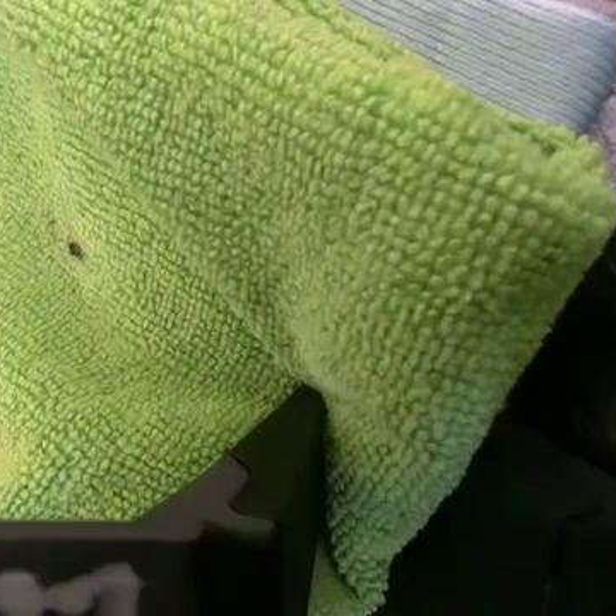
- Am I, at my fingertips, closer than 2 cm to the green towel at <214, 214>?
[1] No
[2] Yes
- [1] No
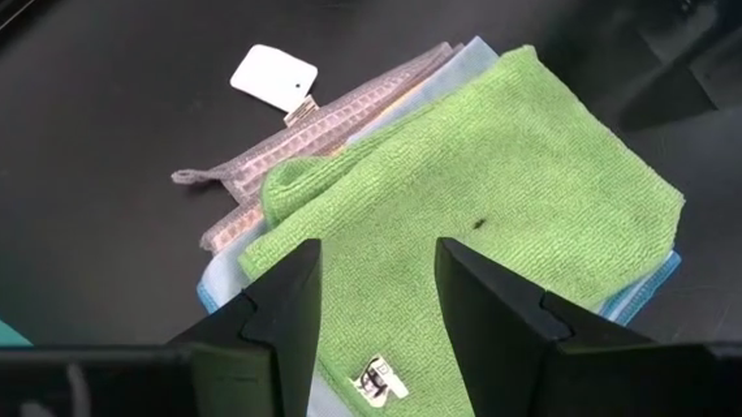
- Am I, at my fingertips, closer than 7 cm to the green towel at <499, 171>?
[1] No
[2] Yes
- [1] No
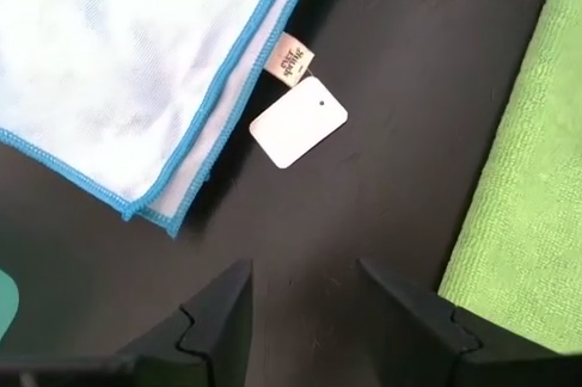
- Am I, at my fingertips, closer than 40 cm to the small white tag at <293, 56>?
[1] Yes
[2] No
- [1] Yes
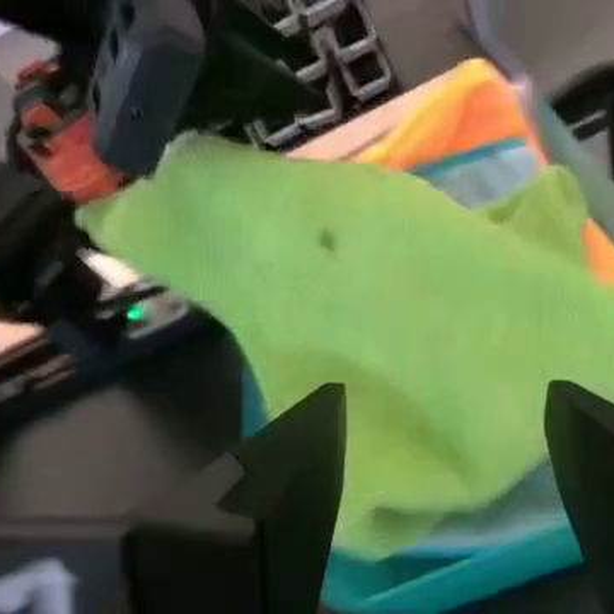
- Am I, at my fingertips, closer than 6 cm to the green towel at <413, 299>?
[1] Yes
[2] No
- [2] No
